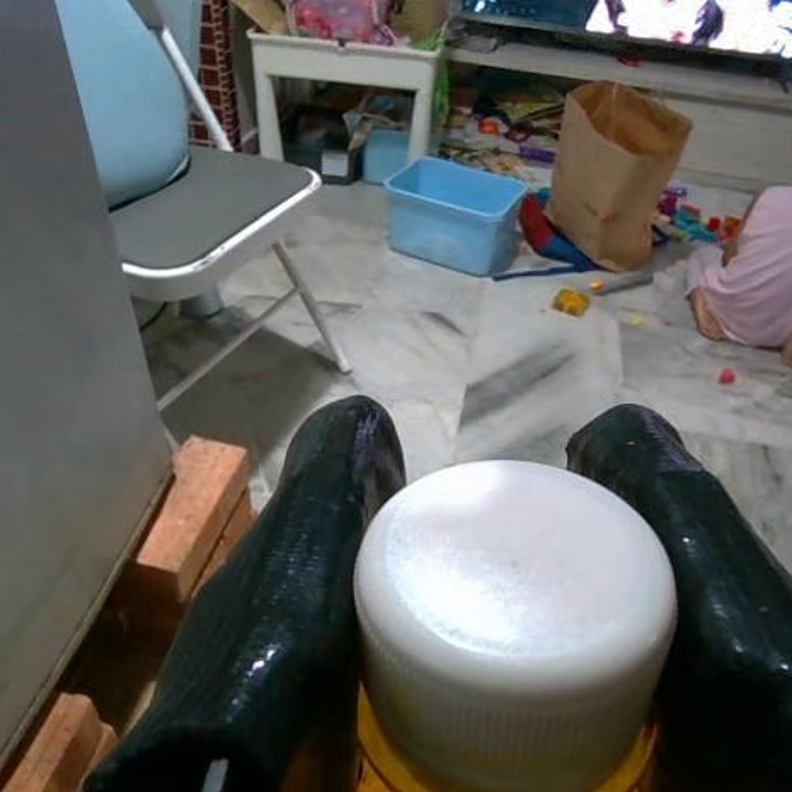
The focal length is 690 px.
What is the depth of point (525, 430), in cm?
125.7
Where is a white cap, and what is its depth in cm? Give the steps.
Position in the image: (515, 603)
Opposite edges: (354, 584), (659, 676)
Apparent size = sqrt((659 - 354)^2 + (676 - 584)^2) = 319 px
Actual size ≈ 2.8 cm
Distance = focal length * actual size / apparent size = 690 * 2.8 / 319 = 6.1 cm
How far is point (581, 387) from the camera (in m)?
1.364
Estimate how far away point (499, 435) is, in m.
1.244
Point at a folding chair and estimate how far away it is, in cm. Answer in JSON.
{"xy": [212, 206], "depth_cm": 96.7}
